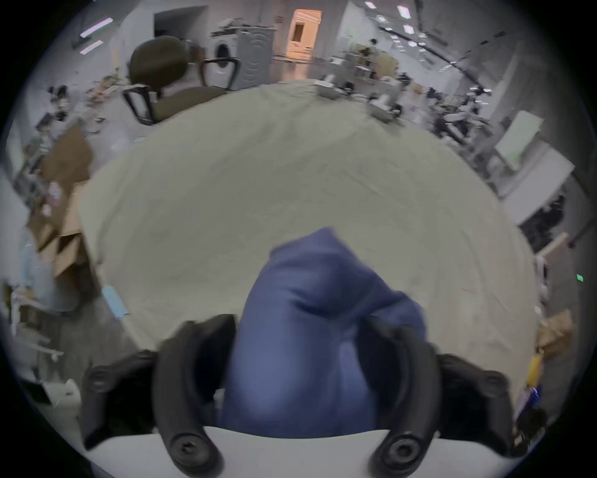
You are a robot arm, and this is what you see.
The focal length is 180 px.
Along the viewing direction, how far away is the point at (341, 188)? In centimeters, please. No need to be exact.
Roughly 26 centimeters.

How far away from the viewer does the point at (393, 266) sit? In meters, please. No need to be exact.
The depth is 0.21 meters.

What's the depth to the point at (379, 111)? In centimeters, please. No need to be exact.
The depth is 47 centimeters.

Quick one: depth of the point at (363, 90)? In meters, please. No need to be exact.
0.56 meters from the camera.

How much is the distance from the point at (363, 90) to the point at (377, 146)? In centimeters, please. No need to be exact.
roughly 48 centimeters

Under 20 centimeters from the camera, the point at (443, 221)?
No.

